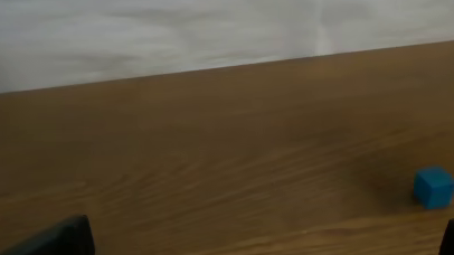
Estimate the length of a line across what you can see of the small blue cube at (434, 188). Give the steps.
Physical span: about 3.9 cm
Endpoints: (434, 167), (434, 208)
Apparent span = 208 - 167 = 41 px
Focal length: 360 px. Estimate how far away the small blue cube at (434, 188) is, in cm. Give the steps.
Distance from the camera = focal length * physical span / apparent span = 360 * 3.9 / 41 = 34.2 cm
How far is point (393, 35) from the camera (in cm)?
69.4
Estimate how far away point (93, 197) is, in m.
0.367
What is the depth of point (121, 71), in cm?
60.9
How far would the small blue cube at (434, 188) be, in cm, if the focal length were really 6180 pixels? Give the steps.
Distance from the camera = focal length * physical span / apparent span = 6180 * 3.9 / 41 = 587.9 cm
